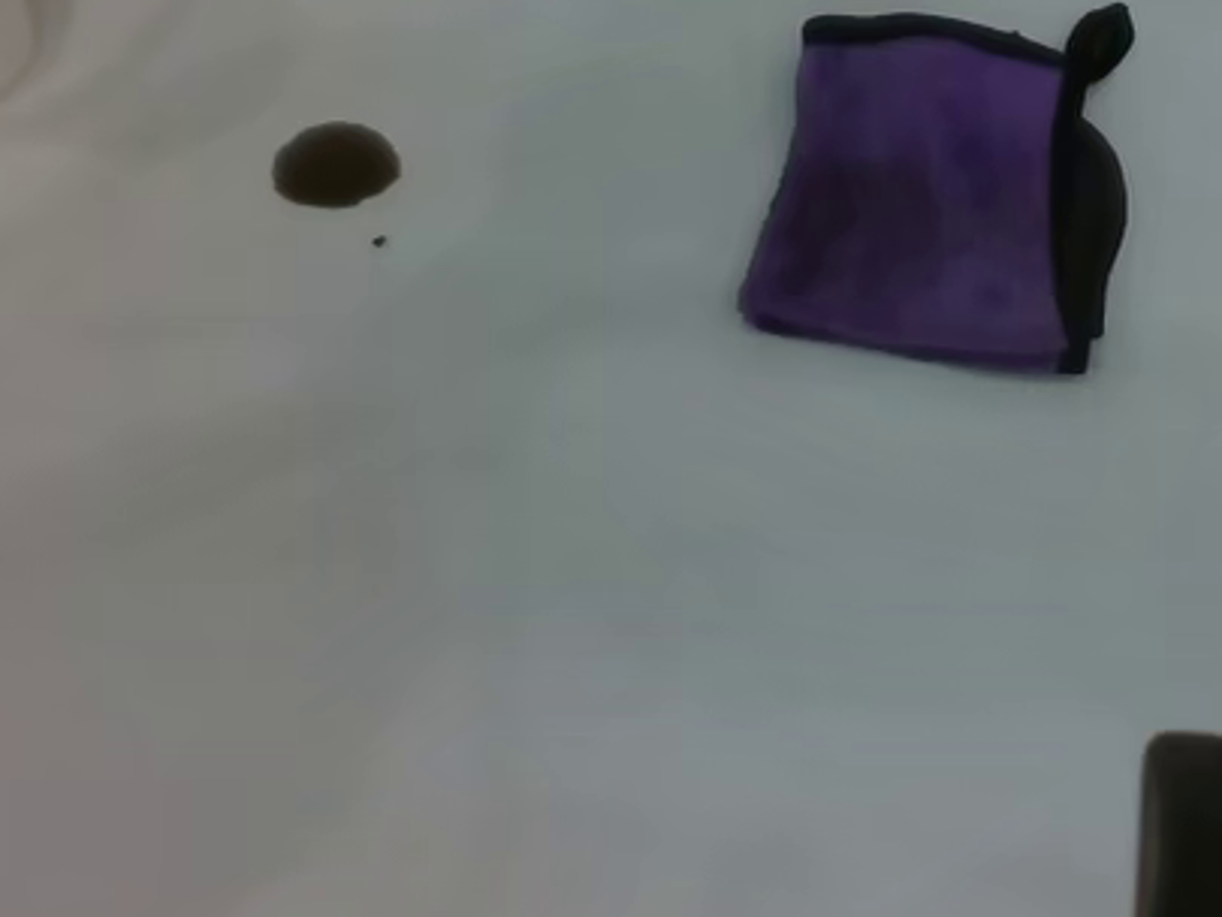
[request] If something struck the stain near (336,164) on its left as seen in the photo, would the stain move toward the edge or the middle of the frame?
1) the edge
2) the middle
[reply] 2)
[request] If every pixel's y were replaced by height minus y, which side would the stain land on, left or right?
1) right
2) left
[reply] 2)
